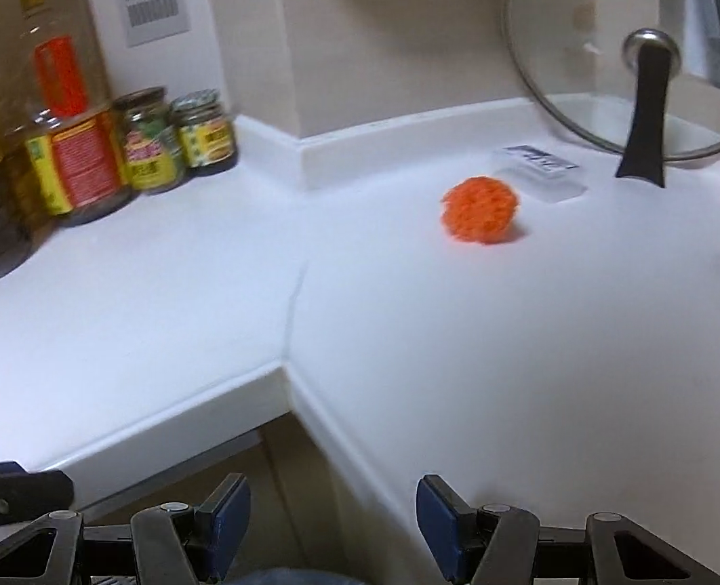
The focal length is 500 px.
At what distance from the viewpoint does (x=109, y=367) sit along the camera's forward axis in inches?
12.10

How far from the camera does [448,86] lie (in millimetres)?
529

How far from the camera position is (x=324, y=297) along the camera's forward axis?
1.149ft

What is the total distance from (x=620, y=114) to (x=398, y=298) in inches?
20.10

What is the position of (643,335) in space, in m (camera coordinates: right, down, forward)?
(0.184, 0.022, 0.292)

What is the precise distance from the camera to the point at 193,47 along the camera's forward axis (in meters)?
0.576

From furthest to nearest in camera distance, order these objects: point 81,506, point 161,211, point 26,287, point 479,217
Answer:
point 161,211, point 26,287, point 479,217, point 81,506

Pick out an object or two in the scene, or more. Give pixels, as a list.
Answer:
- small clear packet [540,164]

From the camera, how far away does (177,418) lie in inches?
10.53

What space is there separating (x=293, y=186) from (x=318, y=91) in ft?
0.324

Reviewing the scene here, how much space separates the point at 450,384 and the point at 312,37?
34.3cm

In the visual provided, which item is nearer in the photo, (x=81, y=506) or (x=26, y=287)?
(x=81, y=506)

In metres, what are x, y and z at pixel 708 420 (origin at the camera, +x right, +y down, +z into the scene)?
(0.197, 0.064, 0.229)

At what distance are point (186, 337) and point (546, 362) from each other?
0.229 m

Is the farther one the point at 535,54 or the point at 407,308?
the point at 535,54

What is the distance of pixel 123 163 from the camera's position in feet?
1.799

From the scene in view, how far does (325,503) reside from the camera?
416mm

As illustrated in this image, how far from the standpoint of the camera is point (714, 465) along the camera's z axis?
20.4cm
